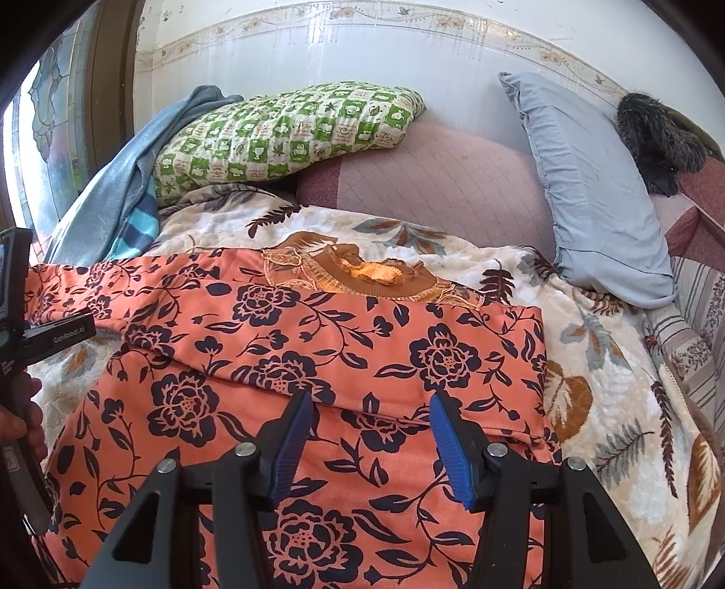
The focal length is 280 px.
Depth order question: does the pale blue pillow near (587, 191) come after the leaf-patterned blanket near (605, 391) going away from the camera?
yes
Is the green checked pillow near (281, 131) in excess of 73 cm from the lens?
no
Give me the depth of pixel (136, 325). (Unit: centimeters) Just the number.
22.1
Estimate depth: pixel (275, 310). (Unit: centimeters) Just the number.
28.3
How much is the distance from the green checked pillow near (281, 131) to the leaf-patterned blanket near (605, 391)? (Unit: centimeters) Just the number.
64.3
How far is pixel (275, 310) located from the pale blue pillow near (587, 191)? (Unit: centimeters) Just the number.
52.9
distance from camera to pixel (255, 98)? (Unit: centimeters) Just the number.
49.2
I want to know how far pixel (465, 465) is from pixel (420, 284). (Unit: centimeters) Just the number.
30.6
